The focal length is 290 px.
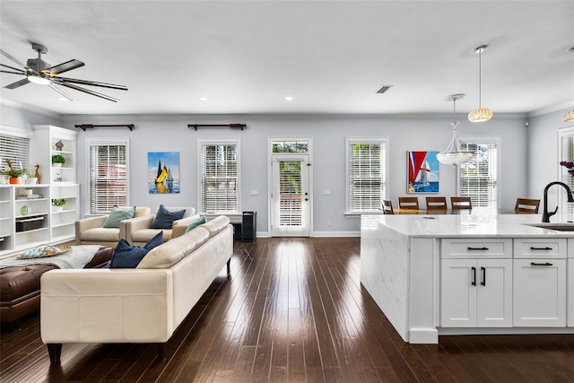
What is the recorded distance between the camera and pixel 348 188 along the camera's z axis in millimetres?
7168

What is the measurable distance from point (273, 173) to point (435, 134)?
4023 millimetres

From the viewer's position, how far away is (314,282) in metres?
3.85

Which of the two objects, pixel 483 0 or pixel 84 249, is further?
pixel 84 249

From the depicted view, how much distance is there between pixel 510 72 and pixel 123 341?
576 cm

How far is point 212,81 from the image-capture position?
4734 mm

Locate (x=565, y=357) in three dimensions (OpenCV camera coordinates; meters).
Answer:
(2.04, 1.22, 2.17)

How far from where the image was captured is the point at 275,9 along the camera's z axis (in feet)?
9.14

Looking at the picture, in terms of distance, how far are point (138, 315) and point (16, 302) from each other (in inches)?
55.9

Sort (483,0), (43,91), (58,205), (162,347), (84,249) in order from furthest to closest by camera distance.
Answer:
1. (58,205)
2. (43,91)
3. (84,249)
4. (483,0)
5. (162,347)

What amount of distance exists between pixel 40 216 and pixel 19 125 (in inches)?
75.1

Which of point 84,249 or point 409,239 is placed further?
point 84,249

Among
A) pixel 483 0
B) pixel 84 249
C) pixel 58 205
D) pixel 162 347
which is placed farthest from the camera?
pixel 58 205

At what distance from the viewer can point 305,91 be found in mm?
5309

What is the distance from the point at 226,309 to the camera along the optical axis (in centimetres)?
301

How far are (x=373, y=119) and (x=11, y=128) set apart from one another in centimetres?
767

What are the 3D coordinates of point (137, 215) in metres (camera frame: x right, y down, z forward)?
(-3.01, 0.49, 5.94)

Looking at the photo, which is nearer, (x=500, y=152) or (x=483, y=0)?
(x=483, y=0)

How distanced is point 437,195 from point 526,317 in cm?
519

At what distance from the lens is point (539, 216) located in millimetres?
3426

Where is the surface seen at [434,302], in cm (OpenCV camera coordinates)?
(118, 89, 237)

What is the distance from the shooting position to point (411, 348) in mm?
2283

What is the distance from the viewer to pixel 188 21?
2.97 meters
